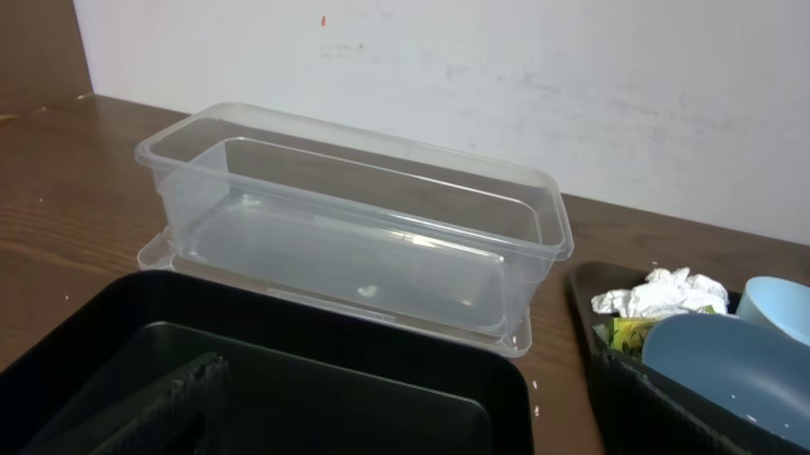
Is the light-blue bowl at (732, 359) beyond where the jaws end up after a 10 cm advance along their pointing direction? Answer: yes
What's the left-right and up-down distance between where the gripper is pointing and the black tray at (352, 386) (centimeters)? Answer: Just 3.7 cm to the left and 14.5 cm down.
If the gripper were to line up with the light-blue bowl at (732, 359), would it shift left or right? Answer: From what I can see, right.
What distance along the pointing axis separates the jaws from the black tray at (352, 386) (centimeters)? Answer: Still 13.1 cm.
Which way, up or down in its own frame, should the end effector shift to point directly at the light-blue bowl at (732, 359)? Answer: In the end effector's frame, the vertical direction toward the light-blue bowl at (732, 359) is down.
